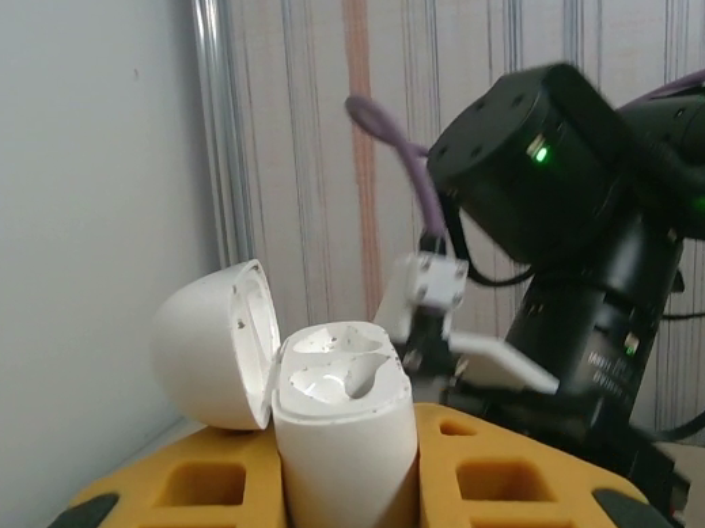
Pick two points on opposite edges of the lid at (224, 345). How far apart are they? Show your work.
Real span ≈ 2.0 cm
Edge pixels: (151, 345), (279, 345)
Span in the image = 279 - 151 = 128 px
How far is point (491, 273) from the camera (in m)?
0.775
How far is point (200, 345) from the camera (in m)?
0.071
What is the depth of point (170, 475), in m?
0.066
